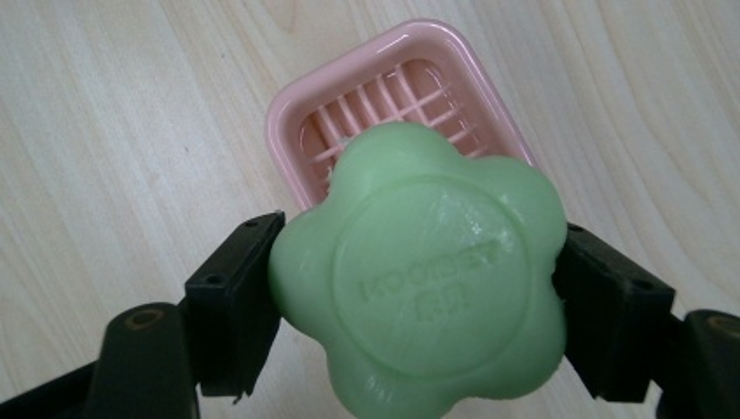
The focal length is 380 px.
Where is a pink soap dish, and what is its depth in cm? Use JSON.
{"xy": [409, 77], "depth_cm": 15.4}
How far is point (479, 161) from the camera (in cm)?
6.6
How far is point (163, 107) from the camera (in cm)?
17.2
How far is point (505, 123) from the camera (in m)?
0.140
